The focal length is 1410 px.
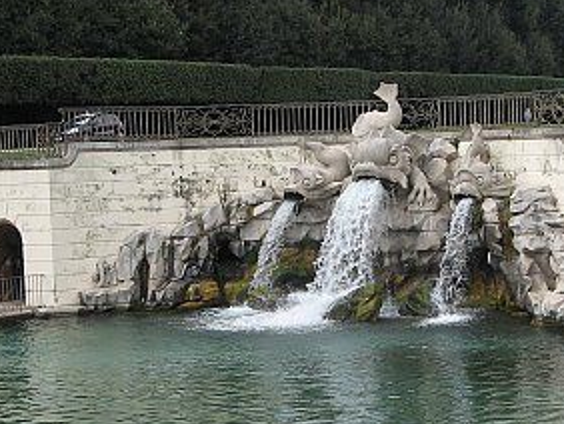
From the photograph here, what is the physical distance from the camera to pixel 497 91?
7041 centimetres

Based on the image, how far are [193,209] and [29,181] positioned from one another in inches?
192

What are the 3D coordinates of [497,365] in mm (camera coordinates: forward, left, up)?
(29113, -4470, -3181)

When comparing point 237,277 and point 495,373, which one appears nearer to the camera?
point 495,373

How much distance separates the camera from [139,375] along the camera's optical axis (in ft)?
96.0

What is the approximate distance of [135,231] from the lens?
1668 inches

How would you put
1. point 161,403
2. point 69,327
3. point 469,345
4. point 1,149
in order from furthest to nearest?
point 1,149 → point 69,327 → point 469,345 → point 161,403

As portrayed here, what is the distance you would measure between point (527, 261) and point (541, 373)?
8.71m

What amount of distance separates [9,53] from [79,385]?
28817 mm

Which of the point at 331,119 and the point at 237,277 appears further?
the point at 331,119

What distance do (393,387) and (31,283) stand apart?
56.8 feet

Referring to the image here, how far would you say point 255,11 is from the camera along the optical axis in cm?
6280

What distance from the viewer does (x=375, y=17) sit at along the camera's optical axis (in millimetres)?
68553

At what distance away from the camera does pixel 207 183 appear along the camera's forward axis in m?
43.1

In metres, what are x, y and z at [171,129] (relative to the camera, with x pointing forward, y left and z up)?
(47.23, 3.65, 2.73)

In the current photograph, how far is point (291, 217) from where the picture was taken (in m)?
40.5

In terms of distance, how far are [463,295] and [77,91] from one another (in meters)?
20.4

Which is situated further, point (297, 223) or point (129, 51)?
point (129, 51)

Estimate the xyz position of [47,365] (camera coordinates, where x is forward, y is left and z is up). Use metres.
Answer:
(31.37, 5.15, -3.37)

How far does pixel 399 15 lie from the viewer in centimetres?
7036

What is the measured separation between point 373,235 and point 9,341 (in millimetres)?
10149

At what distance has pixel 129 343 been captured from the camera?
34.1m

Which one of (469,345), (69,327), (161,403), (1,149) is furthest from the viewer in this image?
(1,149)
